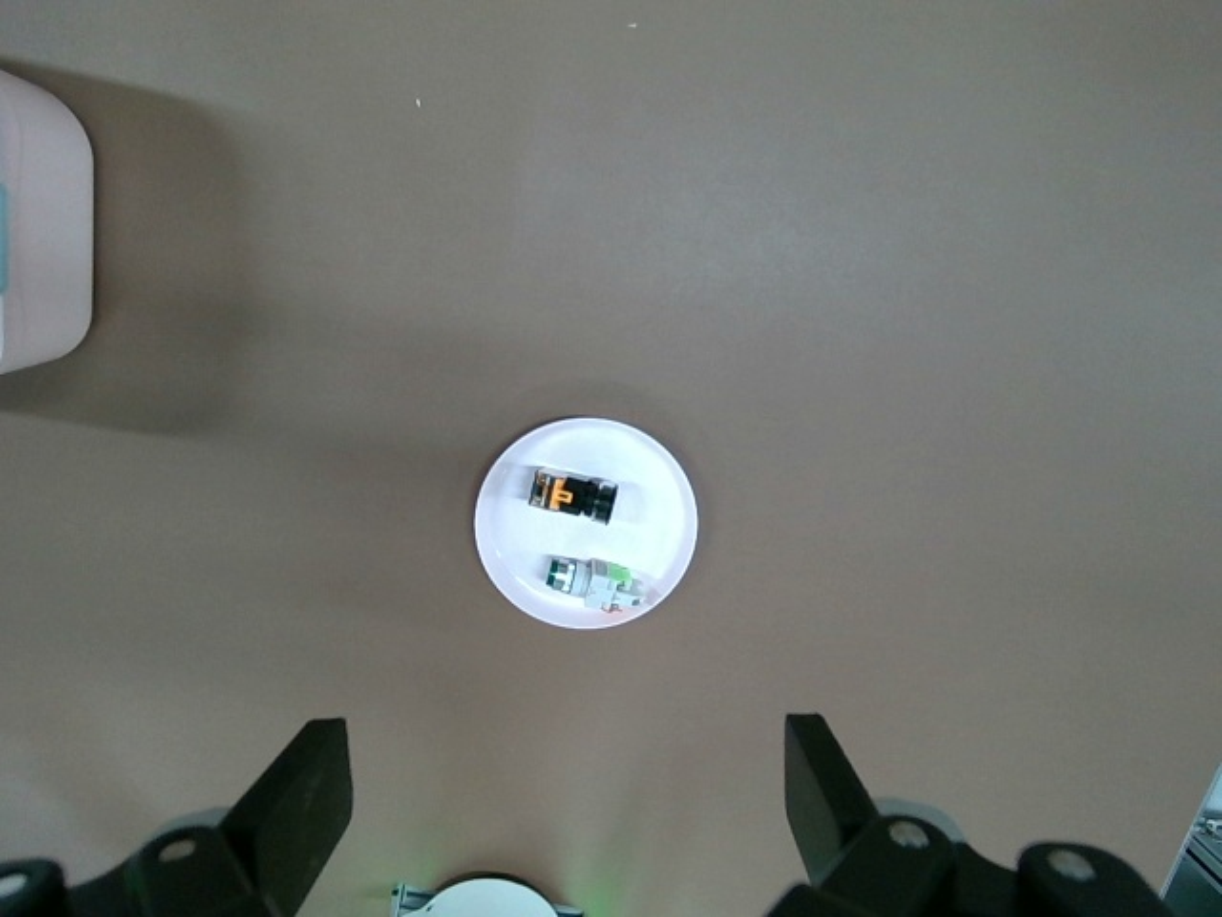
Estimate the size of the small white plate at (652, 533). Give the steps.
Actual span ~ 18.3 cm
Edge pixels: (476, 523), (697, 523)
Span in pixels = 697 - 476 = 221 px
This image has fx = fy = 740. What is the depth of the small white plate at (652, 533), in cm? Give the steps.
Depth = focal length * actual span / span in pixels = 740 * 18.3 / 221 = 61.3 cm
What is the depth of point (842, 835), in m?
0.113
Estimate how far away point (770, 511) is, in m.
0.631
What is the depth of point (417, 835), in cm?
69.8
